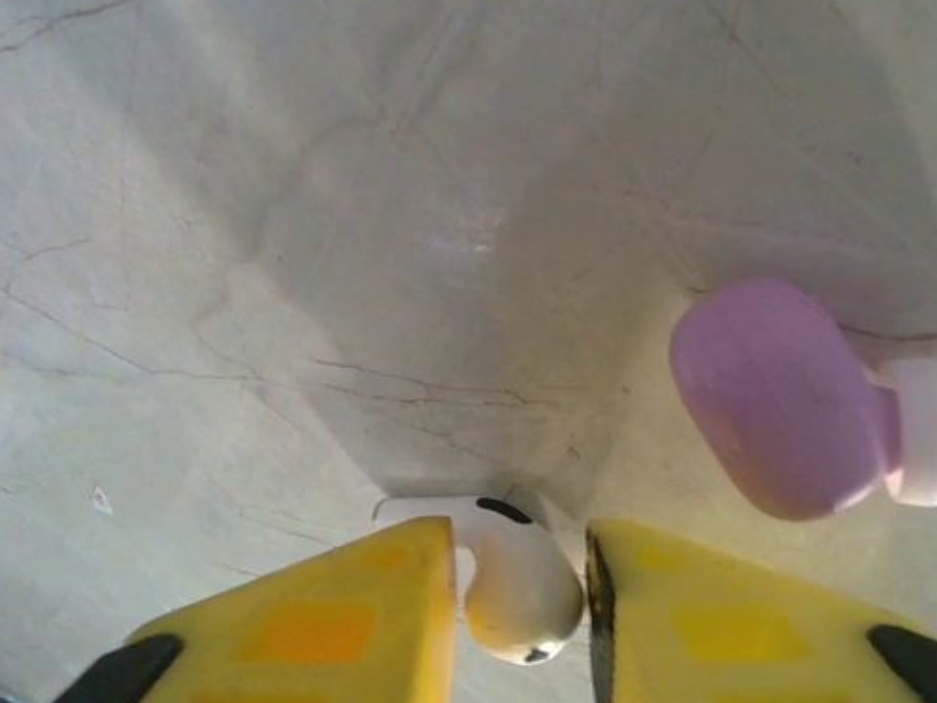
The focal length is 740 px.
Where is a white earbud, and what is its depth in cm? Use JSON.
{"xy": [521, 585], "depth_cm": 9.1}
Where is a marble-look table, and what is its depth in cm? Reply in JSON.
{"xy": [293, 106], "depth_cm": 7.8}
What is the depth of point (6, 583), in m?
0.21
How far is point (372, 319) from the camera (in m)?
0.09
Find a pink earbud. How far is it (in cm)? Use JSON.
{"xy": [783, 417], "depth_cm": 5.8}
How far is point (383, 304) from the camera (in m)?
0.09
